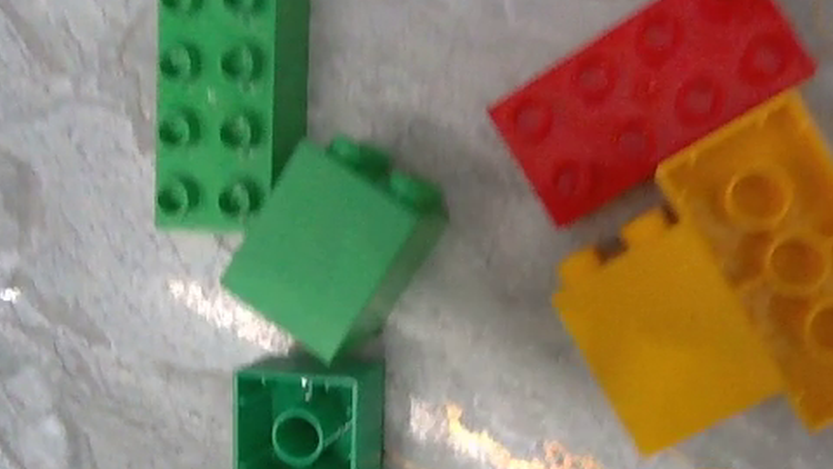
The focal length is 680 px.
Tell me the actual length of the small red plastic brick at (714,47). Use meters.
roughly 0.062 m
Find the distance between the tall green brick at (347,226) and the small red plastic brick at (714,47). Use meters.
roughly 0.086 m
Can I get the width of the small red plastic brick at (714,47), in meters?
roughly 0.030 m
Tell me the distance from the viewpoint to the small red plastic brick at (714,47). Use meters.
roughly 0.142 m
